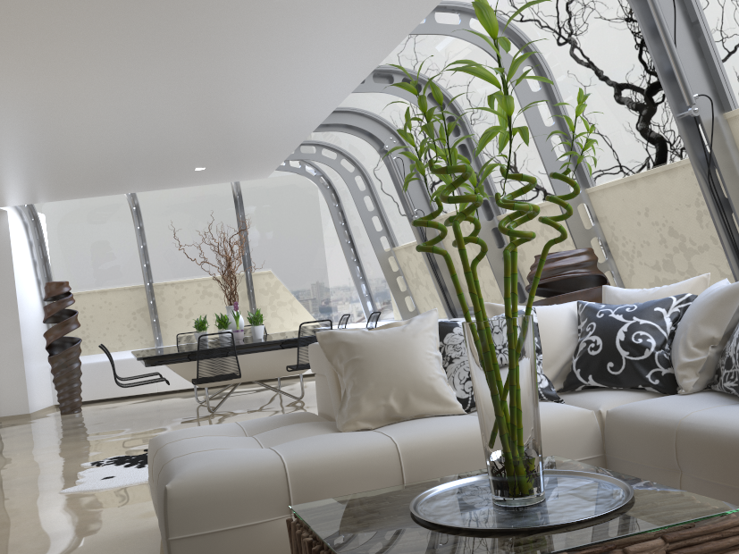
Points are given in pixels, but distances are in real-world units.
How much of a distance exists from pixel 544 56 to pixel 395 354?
3664mm

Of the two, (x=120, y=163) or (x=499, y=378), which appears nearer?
(x=499, y=378)

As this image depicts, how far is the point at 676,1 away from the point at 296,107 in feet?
11.6

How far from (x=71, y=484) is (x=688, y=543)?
4.70 meters

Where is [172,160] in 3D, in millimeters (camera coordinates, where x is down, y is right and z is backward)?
(-1326, -2238, -8999)

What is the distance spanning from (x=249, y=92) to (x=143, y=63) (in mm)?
1202

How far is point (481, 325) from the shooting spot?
2.18 m

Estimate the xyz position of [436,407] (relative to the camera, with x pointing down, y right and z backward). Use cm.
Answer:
(58, 30, -353)

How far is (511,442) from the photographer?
2.17 meters

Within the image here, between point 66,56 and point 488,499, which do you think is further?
point 66,56

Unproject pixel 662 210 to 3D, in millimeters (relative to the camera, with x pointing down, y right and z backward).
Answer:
(-475, 2093, -5715)

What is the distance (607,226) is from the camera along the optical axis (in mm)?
6368

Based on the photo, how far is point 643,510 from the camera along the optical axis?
6.59ft

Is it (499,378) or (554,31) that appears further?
(554,31)

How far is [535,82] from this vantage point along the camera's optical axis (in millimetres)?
6593

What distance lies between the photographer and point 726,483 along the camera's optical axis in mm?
2727

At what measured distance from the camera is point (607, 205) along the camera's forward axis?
6264 mm

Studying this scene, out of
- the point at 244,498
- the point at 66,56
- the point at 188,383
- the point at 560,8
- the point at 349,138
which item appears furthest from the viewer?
the point at 188,383

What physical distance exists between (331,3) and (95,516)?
3.37 m

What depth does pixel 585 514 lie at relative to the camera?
2.03 metres

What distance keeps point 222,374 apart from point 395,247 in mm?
3416

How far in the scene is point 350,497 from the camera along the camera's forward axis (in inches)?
98.2

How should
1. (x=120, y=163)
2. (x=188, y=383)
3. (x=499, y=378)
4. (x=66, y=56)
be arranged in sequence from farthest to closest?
(x=188, y=383) > (x=120, y=163) > (x=66, y=56) > (x=499, y=378)
